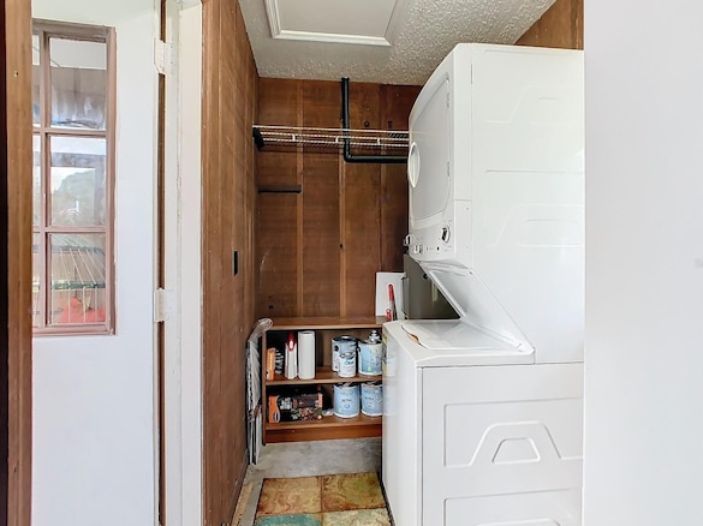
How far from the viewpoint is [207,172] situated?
135 cm

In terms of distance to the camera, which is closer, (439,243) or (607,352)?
(607,352)

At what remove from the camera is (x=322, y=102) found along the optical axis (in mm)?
2698

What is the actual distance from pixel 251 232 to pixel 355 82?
1.33m

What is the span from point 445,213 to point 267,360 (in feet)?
5.34

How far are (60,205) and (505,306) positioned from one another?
64.8 inches

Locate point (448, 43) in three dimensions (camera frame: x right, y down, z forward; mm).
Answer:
(567, -1276, 2152)

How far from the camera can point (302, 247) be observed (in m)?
2.71

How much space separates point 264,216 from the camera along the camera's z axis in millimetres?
2689

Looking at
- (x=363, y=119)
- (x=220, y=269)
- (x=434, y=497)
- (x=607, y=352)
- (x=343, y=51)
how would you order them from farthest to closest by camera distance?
(x=363, y=119), (x=343, y=51), (x=220, y=269), (x=434, y=497), (x=607, y=352)

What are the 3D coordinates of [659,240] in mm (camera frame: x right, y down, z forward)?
(351, -25, 420)

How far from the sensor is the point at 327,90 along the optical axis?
2.70m

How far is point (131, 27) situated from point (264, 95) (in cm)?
147

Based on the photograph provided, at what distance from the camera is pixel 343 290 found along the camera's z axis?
9.01ft

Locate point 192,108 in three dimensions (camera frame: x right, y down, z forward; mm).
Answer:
(-555, -541, 1305)

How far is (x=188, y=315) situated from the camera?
1308mm

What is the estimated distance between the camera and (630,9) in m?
0.46

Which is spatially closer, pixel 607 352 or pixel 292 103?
pixel 607 352

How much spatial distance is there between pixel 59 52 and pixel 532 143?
1.73m

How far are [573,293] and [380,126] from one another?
1.87 m

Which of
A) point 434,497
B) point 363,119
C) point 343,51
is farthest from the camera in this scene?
point 363,119

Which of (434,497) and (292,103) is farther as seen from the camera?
(292,103)

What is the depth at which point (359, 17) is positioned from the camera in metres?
1.96
